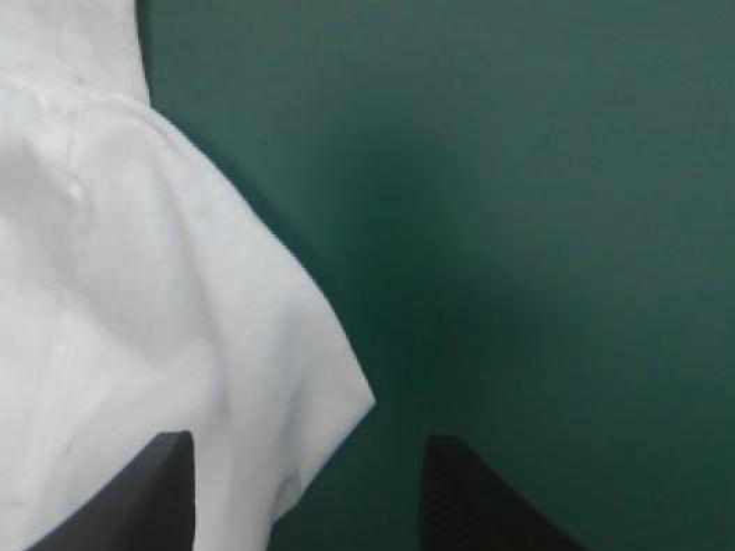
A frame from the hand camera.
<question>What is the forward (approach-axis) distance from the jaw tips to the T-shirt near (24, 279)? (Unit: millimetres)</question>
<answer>74</answer>
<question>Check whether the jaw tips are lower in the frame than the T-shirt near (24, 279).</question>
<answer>yes</answer>
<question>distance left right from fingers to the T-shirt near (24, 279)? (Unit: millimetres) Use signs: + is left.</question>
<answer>76</answer>
